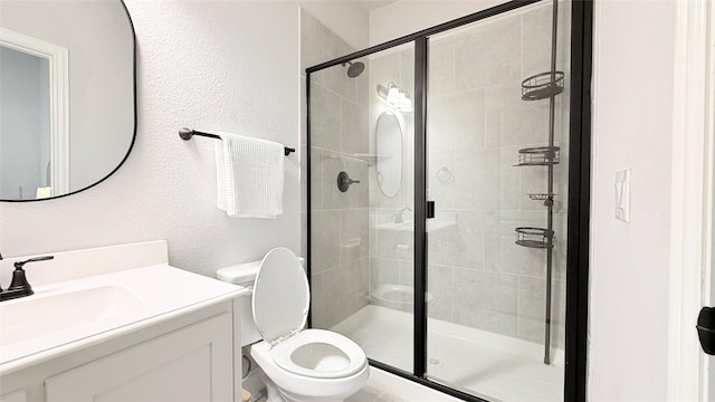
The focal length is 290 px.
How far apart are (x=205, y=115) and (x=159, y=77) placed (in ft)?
0.72

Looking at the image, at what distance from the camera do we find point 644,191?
56 centimetres

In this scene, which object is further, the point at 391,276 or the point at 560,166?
the point at 391,276

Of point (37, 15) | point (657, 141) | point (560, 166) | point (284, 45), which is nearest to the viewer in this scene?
point (657, 141)

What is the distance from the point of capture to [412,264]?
1.86 metres

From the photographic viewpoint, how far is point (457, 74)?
1.77 m

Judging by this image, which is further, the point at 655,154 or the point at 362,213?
the point at 362,213

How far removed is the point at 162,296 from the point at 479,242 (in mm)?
1715

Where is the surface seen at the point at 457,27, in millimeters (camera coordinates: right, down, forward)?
(503, -874, 1470)

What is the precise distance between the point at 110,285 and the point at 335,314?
4.66 ft

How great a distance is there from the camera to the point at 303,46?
1.86 m

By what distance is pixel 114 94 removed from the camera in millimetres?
1055

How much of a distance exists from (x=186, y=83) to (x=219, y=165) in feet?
1.22

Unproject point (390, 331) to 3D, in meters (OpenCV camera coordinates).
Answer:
(0.23, 0.91, 2.04)

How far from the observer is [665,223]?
46 cm

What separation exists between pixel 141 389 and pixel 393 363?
1399 mm

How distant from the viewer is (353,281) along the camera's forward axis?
7.07ft

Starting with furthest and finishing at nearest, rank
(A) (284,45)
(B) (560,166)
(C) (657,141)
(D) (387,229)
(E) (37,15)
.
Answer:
(D) (387,229) → (A) (284,45) → (B) (560,166) → (E) (37,15) → (C) (657,141)

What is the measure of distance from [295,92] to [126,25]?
88 centimetres

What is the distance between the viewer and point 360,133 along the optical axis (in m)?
2.07

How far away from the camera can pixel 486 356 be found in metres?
1.84

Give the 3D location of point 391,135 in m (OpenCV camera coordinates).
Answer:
(0.23, -0.44, 1.98)

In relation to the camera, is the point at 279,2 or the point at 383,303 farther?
the point at 383,303
